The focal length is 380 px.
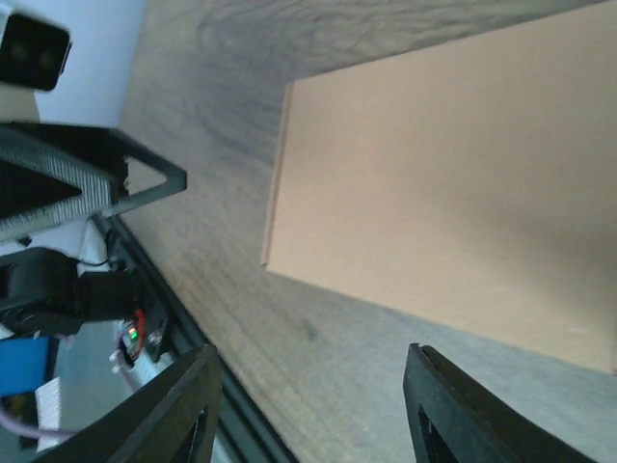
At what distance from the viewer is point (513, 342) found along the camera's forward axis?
0.174 m

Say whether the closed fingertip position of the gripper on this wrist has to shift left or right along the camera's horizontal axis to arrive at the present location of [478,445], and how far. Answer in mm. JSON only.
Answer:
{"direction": "right", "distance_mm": 26}

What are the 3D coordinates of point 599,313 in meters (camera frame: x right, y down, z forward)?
(0.122, 0.034, 0.155)

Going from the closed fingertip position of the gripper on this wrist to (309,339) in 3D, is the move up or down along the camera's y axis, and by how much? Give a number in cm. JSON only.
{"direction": "down", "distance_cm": 4.3}

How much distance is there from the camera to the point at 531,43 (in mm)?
178

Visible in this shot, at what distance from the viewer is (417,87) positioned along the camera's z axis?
8.35 inches

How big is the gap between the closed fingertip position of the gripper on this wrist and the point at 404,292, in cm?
11.5

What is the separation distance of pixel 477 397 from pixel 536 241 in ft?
0.439

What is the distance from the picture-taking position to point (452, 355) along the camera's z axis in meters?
0.197

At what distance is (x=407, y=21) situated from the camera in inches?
9.16

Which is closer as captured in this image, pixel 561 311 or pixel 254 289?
pixel 561 311

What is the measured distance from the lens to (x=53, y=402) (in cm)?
75.1

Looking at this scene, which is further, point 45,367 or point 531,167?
point 45,367

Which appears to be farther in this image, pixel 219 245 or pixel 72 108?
pixel 72 108

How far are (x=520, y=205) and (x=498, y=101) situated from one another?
2.10 inches

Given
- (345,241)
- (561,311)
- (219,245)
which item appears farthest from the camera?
(219,245)

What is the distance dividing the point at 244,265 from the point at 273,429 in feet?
0.440

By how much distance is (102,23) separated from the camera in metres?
0.590

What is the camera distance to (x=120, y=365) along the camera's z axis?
50.2 centimetres

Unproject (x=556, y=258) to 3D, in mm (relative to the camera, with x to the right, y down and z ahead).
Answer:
(112, 12, 167)

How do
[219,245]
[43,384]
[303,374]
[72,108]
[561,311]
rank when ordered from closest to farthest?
[561,311], [303,374], [219,245], [72,108], [43,384]

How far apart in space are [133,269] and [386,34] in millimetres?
402

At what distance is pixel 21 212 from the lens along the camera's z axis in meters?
0.192

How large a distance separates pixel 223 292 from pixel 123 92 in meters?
0.485

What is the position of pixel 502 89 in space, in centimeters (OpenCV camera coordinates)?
(9.8, -7.1, 18.5)

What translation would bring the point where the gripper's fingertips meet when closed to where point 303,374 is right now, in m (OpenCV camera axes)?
(-0.004, 0.070, 0.178)

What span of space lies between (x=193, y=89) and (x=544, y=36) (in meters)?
0.359
